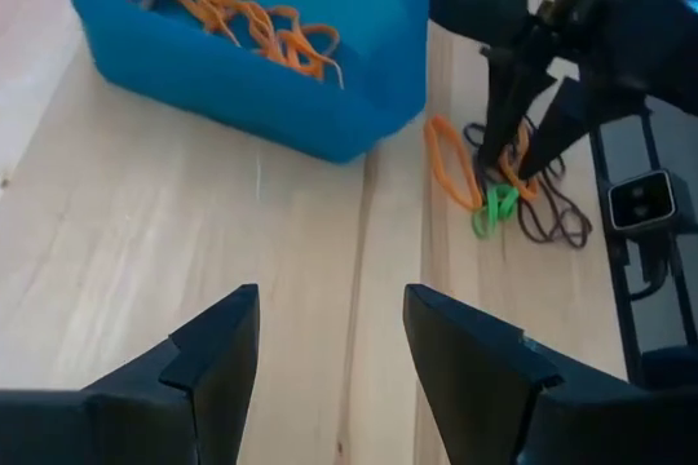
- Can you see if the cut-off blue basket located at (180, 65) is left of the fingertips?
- Yes
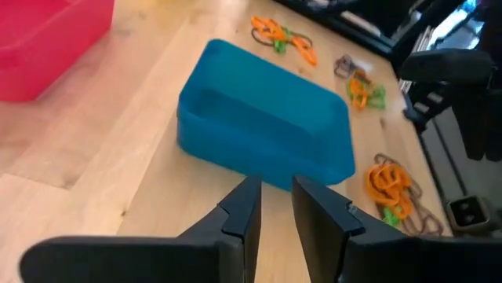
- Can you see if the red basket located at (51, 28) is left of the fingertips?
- Yes
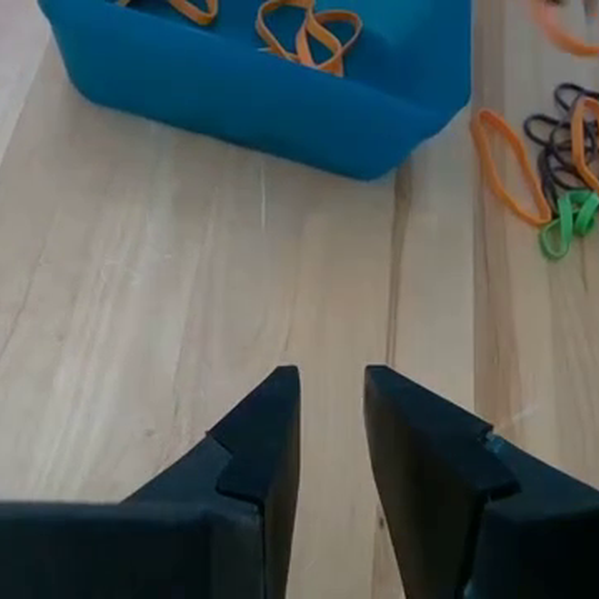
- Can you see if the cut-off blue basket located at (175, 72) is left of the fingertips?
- Yes
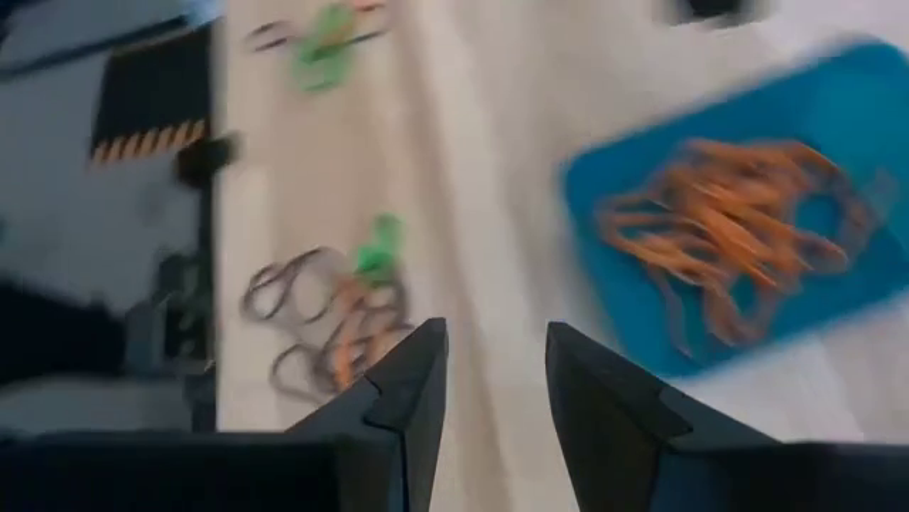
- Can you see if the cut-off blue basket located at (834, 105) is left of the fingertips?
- No
